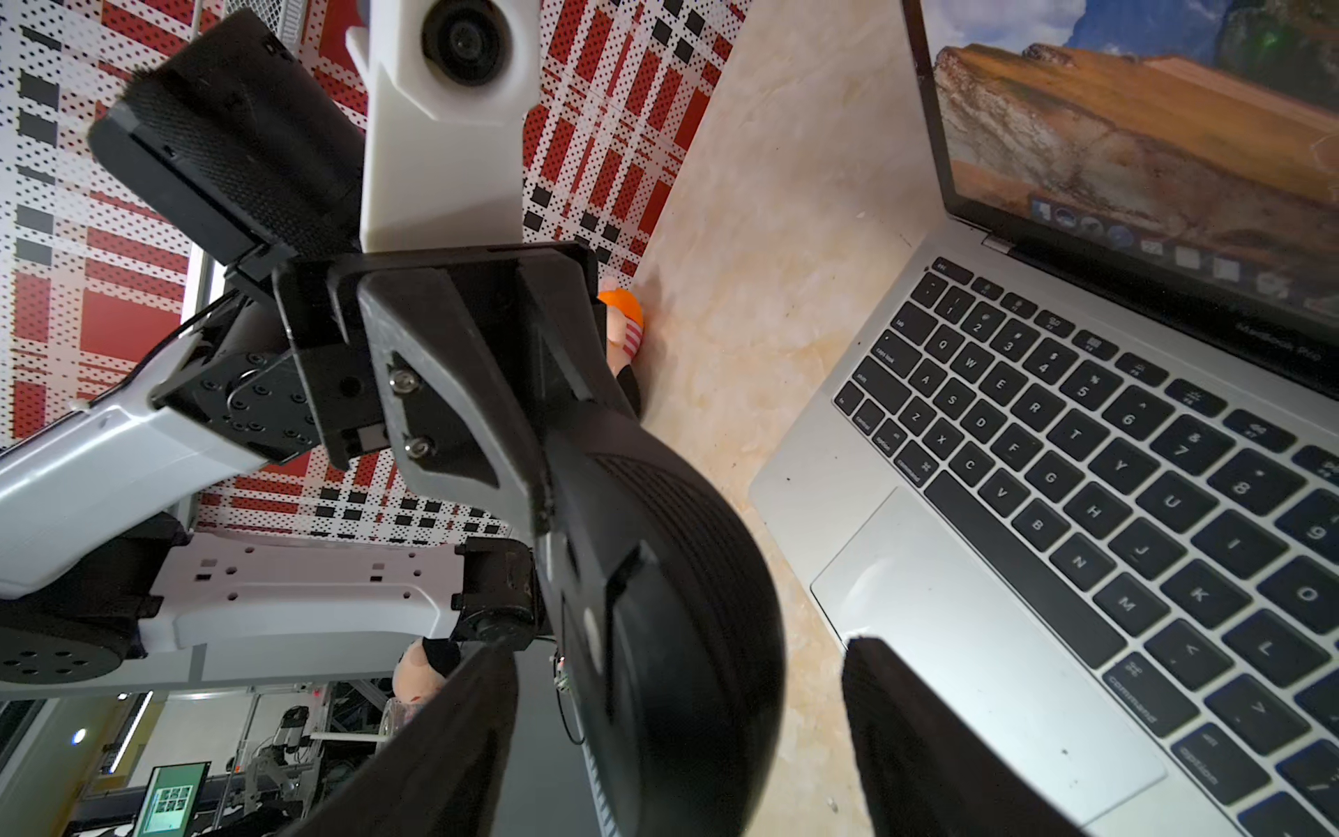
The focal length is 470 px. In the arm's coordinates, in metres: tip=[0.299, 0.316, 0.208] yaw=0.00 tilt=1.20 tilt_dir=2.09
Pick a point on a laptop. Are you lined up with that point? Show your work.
Laptop: at (1043, 492)
Spot straight below the gripper: (1030, 679)
Offset right in the picture ≈ 0.027 m
Offset up in the picture ≈ 0.069 m
Picture right, in the arm's axes = (cos(yaw), sin(yaw)) = (cos(0.00), sin(0.00)) = (1.000, 0.000)
Picture up, in the arm's axes = (-sin(yaw), cos(yaw)) = (0.000, 1.000)
Move = offset right · picture right + offset up · picture up = 0.027 · (1.000, 0.000) + 0.069 · (0.000, 1.000) = (0.027, 0.069) m
Goal = tip + move = (0.299, 0.316) + (0.027, 0.069) = (0.326, 0.385) m
Length of the move = √(0.027² + 0.069²) = 0.074 m
Lined up (within 0.02 m)? 0.074 ≥ 0.02, so no
